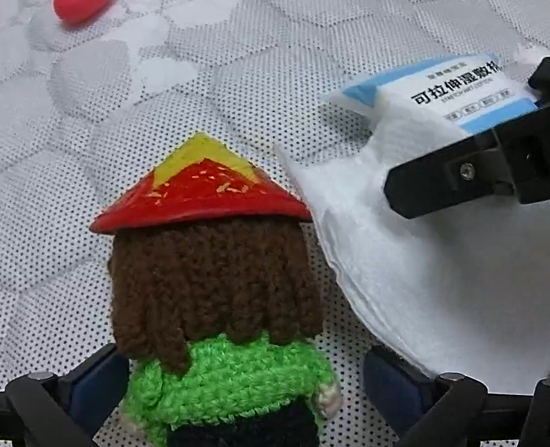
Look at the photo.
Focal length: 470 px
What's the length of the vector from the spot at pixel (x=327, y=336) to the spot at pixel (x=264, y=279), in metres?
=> approx. 0.057 metres
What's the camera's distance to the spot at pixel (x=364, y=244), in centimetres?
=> approx. 15.9 centimetres
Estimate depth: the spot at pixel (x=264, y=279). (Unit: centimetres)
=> approx. 13.2 centimetres
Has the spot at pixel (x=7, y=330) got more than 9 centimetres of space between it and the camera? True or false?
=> true
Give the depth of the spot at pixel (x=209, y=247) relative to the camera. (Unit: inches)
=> approx. 5.2 inches
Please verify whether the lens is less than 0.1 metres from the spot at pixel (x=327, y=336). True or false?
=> false
